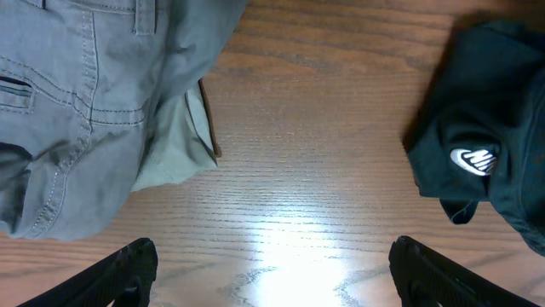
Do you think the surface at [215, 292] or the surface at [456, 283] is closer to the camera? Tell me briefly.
The surface at [456, 283] is nearer the lens.
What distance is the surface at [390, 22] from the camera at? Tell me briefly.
23.5 cm.
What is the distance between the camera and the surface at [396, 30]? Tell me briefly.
About 23.7 cm from the camera.
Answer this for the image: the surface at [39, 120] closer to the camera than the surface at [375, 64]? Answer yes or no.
yes
